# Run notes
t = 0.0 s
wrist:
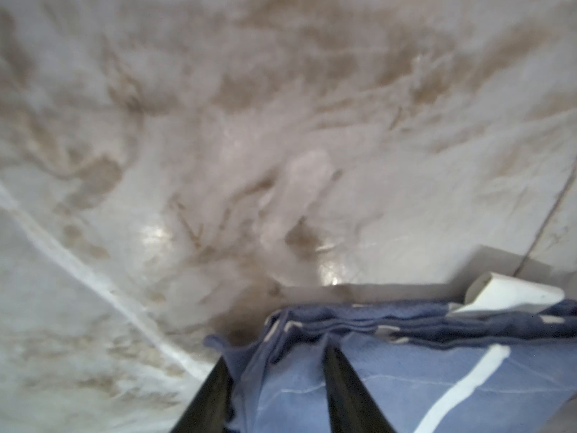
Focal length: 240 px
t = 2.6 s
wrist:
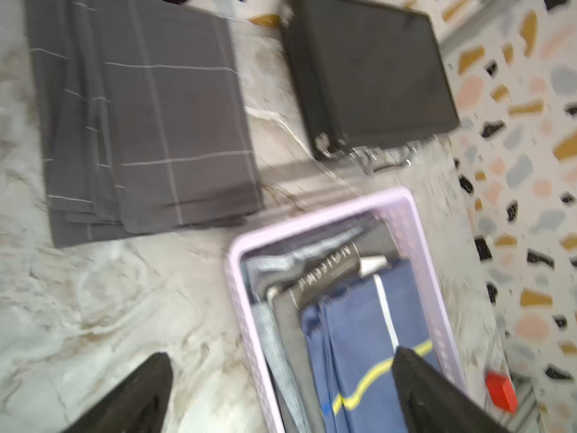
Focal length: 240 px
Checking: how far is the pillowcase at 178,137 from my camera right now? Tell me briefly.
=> Somewhere near 26.3 cm.
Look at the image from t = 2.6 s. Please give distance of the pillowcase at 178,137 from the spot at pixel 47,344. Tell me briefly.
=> Roughly 21.1 cm in a straight line.
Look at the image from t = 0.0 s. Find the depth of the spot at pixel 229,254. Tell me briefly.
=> 7.1 cm from the camera.
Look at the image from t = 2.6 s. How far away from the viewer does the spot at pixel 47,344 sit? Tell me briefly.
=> Roughly 19.9 cm.
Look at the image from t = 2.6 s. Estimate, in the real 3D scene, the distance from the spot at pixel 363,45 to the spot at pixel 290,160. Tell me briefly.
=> ~18.5 cm
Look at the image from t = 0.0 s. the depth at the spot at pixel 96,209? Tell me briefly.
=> Around 5.9 cm.
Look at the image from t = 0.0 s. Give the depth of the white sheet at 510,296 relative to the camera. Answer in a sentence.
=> The white sheet at 510,296 sits about 9.0 cm away.
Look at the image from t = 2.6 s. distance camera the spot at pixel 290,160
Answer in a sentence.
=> The depth is 33.9 cm.
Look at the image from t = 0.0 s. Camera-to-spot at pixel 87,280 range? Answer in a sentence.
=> It's about 6.8 cm away.
